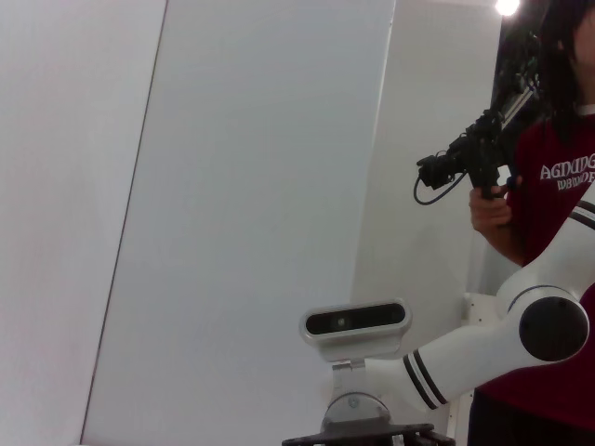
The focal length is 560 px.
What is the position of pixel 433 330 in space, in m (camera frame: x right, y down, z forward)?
(0.471, 0.349, 1.886)

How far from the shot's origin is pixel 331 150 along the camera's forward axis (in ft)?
3.151

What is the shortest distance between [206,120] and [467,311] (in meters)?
1.266

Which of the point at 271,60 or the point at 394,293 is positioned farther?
the point at 394,293

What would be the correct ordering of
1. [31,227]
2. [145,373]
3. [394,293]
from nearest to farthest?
1. [31,227]
2. [145,373]
3. [394,293]

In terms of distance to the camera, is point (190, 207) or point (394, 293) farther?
point (394, 293)

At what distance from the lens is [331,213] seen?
0.951 meters

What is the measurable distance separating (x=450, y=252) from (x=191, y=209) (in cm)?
119.1

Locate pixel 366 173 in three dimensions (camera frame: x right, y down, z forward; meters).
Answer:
(0.128, -0.089, 0.960)

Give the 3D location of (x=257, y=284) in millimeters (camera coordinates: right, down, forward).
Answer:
(-55, 99, 938)

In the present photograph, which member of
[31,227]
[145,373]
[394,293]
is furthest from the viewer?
[394,293]

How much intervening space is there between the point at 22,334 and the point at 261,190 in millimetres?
419

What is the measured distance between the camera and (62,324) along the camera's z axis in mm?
811

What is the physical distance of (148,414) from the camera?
916 mm

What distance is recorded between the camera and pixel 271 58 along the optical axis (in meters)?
0.976

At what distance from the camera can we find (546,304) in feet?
1.754

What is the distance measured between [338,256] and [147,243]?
1.051ft

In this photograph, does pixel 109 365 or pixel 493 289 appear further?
pixel 493 289

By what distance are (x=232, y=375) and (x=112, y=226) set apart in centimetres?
31.0

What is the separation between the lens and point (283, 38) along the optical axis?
0.980 metres

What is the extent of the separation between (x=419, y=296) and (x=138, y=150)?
1216mm

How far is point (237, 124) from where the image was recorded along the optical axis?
3.169 ft

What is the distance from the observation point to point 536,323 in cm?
53.6
